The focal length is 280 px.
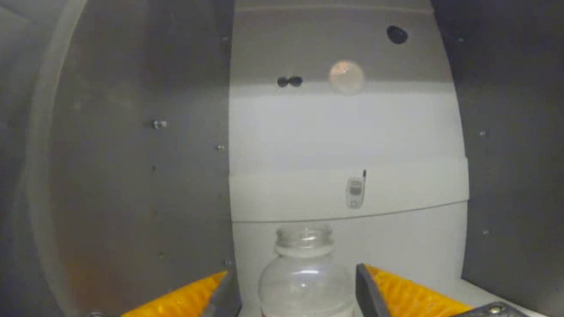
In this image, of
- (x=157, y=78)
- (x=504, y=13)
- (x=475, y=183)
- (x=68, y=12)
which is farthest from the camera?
(x=475, y=183)

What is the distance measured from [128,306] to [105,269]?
0.032 meters

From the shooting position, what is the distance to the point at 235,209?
37.5cm

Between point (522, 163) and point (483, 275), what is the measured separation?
0.667 ft

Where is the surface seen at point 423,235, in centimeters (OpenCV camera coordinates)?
(21.2, 14.0, 36.9)

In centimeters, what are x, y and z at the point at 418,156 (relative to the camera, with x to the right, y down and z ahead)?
(20.1, 0.2, 37.5)

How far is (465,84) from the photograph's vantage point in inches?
13.56

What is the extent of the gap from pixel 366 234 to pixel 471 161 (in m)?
0.205

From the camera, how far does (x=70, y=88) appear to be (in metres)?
0.087

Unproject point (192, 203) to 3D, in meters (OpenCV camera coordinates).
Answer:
(-0.079, 0.047, 0.235)

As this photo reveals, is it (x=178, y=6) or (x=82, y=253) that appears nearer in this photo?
(x=82, y=253)

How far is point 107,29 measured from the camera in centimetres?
10.3

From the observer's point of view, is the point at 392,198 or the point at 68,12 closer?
the point at 68,12

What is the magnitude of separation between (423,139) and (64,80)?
0.421 metres

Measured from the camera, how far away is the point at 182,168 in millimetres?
216

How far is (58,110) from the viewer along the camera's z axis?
0.267 ft

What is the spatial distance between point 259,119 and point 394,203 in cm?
23.7

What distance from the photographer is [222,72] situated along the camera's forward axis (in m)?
0.342

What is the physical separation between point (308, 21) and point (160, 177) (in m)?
0.360

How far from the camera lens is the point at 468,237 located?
35.5 centimetres

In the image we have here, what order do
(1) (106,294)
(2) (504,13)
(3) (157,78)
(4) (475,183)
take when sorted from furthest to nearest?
(4) (475,183), (2) (504,13), (3) (157,78), (1) (106,294)

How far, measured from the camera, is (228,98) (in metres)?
0.383

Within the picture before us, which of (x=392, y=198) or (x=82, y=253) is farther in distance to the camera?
(x=392, y=198)
